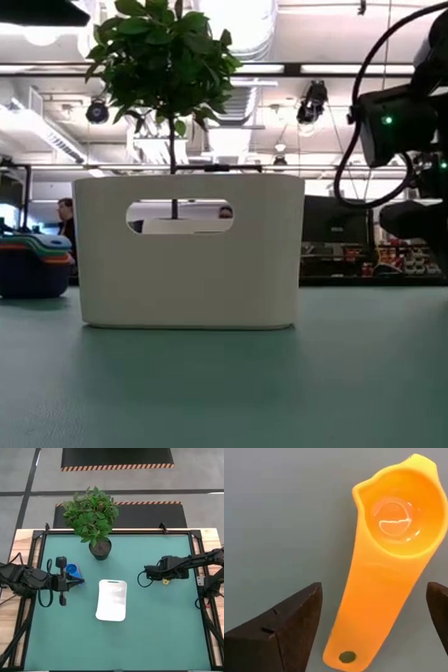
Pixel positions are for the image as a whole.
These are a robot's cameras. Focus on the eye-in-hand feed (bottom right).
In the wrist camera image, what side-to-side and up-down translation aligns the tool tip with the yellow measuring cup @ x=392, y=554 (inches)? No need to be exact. Right: 0 inches and up: 1 inch
